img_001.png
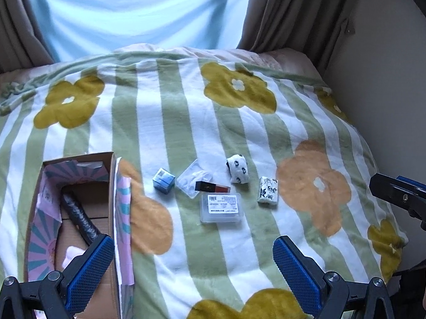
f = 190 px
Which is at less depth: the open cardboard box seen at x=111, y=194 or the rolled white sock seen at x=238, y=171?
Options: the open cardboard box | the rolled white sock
the open cardboard box
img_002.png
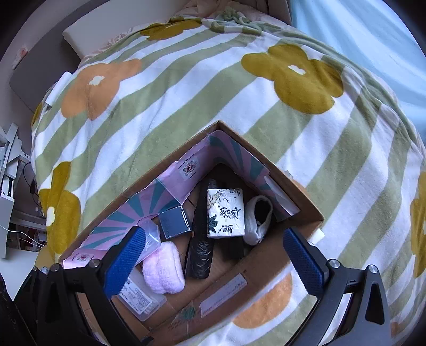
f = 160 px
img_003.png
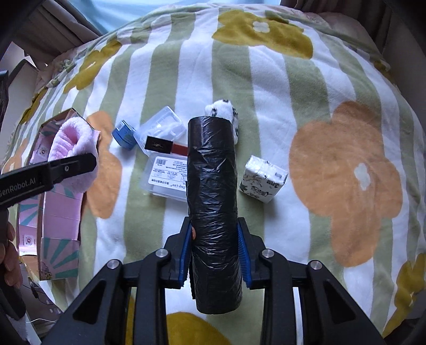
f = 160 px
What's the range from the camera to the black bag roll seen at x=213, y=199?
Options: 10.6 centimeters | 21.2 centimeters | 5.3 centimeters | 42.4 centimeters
10.6 centimeters
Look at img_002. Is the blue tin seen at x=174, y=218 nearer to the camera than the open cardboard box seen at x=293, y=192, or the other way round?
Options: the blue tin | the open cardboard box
the open cardboard box
